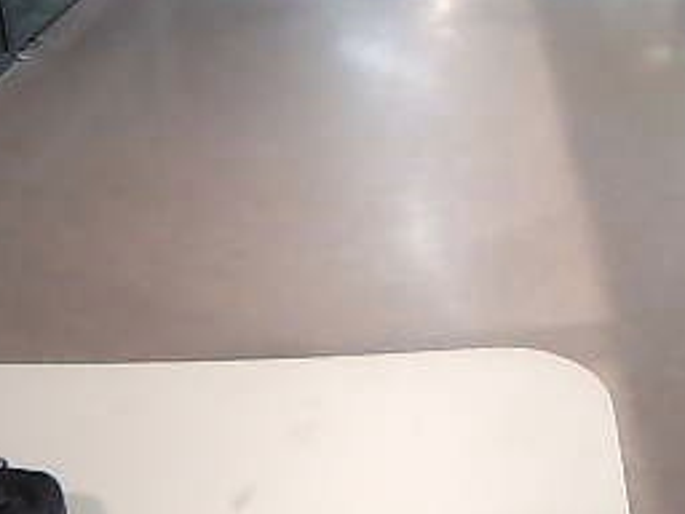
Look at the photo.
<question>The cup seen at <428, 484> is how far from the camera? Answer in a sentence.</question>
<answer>I don't see any cup in this image.</answer>
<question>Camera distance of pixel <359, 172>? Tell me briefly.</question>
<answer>8.9 ft from the camera.</answer>
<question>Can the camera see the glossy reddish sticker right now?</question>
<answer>no</answer>
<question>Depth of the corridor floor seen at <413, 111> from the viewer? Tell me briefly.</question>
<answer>Somewhere near 10.1 ft.</answer>
